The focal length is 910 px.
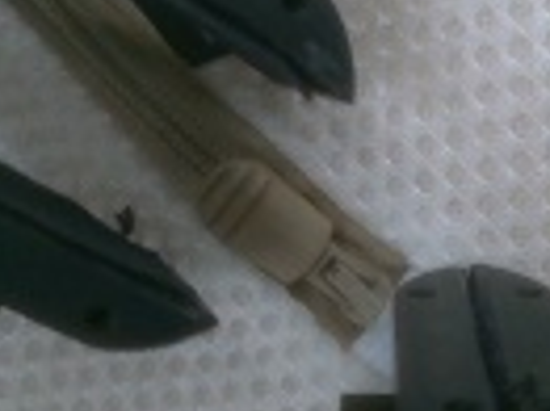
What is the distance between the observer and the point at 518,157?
0.10 meters

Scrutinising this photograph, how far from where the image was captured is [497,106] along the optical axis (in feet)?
0.35

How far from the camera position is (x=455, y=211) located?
4.23 inches

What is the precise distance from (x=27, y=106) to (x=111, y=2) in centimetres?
1.8

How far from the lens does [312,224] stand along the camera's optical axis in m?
0.11

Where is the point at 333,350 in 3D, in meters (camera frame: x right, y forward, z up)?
(0.007, 0.110, -0.018)

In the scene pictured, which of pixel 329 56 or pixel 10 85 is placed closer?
pixel 329 56

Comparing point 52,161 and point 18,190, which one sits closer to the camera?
point 18,190

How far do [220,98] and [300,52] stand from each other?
2.7 cm

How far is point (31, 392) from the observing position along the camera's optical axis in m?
0.12

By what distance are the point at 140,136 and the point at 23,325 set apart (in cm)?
2.8

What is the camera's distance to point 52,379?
4.60 inches

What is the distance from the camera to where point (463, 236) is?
105mm

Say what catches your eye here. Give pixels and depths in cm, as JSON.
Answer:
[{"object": "slider", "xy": [266, 220], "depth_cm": 11.0}]

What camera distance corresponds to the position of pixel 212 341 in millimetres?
113

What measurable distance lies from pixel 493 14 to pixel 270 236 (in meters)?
0.04

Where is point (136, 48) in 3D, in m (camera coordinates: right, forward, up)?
(-0.017, 0.118, 0.019)
